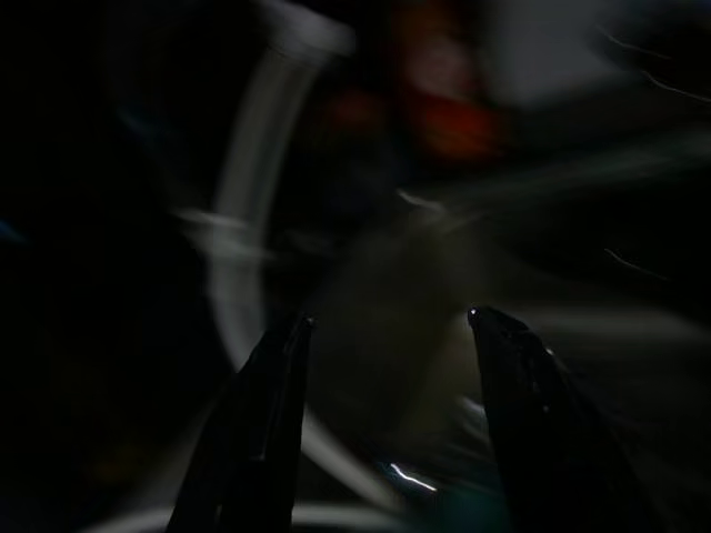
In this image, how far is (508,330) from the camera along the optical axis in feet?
0.307

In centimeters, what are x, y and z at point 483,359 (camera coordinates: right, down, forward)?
(2.8, 2.2, 10.0)

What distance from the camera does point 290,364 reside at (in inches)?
3.29

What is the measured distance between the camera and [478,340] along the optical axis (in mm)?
104

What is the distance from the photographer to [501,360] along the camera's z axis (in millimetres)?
90

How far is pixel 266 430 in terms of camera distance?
0.071m

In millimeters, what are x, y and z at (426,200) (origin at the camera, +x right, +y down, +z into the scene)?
(94, -84, 614)

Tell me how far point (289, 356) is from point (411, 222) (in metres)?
0.530

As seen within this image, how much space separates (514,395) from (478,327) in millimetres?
24

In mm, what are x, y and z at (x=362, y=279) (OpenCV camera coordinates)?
(7, 21, 546)

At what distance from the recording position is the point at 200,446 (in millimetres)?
70

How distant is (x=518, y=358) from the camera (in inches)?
3.29

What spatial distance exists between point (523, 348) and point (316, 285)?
1.390ft

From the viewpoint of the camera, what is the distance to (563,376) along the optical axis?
0.251ft

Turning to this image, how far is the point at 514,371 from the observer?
3.26 inches
